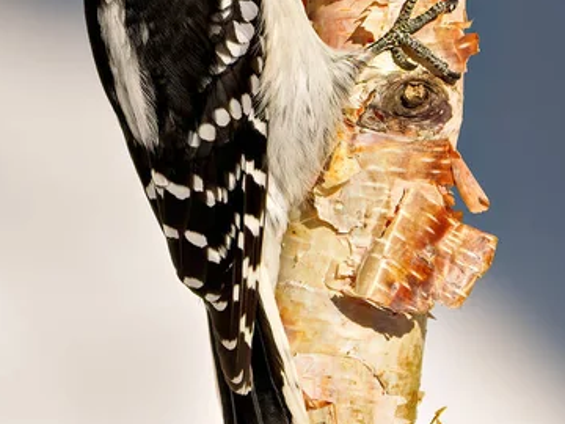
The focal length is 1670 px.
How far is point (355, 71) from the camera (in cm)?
35.2
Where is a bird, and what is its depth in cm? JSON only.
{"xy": [214, 98], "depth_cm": 35.8}
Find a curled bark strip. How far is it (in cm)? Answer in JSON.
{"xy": [422, 256], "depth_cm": 33.7}
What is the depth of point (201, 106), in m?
0.358
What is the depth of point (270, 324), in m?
0.342
